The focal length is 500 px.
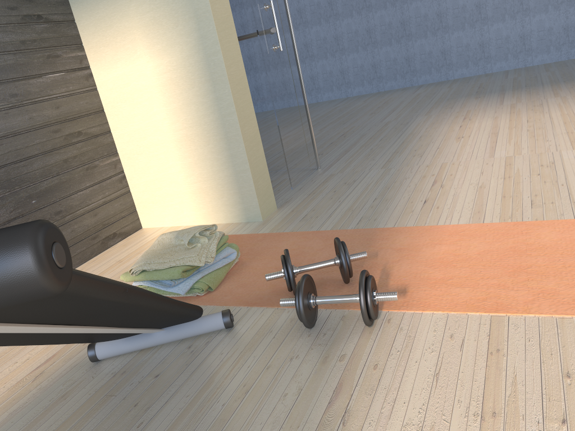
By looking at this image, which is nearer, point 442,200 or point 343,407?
point 343,407

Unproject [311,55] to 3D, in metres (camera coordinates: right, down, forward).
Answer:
(0.37, -2.48, 7.71)

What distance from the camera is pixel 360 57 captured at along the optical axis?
24.4 feet

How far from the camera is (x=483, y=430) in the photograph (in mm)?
1084

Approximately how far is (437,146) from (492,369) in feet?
8.31

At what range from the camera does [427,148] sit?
3.55 m

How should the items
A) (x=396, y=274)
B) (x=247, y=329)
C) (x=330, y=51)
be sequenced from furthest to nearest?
1. (x=330, y=51)
2. (x=396, y=274)
3. (x=247, y=329)

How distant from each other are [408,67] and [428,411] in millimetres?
6723

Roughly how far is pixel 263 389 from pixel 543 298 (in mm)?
879

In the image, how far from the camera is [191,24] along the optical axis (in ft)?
8.28

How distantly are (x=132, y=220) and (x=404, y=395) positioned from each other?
7.53 feet

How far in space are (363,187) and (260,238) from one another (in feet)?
2.67

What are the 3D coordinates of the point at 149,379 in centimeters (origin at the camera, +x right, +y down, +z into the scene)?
(-43, 51, 155)

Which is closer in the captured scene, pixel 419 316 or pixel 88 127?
pixel 419 316

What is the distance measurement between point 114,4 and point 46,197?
1.08 metres

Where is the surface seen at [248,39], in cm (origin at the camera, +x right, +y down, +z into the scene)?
(-27, -124, 349)

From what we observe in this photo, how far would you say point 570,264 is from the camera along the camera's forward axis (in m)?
1.65

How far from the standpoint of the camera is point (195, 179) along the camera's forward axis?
2.87m

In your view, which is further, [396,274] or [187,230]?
[187,230]

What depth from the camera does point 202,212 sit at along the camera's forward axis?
2942 millimetres

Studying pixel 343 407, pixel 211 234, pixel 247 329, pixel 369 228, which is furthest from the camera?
pixel 369 228

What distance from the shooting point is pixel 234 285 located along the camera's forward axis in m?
2.06

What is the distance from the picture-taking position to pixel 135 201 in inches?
123
